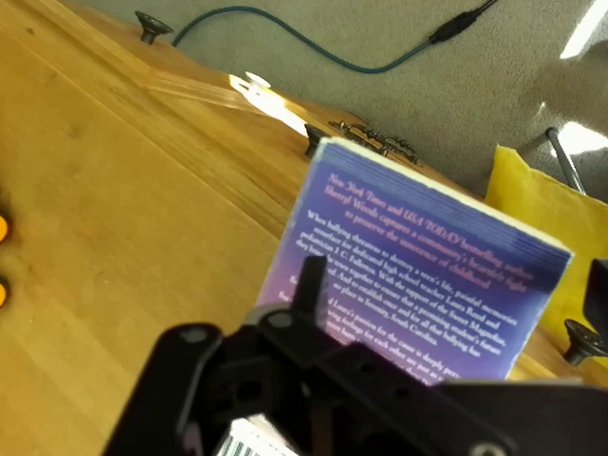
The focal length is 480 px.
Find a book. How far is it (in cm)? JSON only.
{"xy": [446, 271], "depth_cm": 17.7}
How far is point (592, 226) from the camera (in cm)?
44.4
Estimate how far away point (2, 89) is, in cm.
30.7
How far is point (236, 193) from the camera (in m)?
0.249
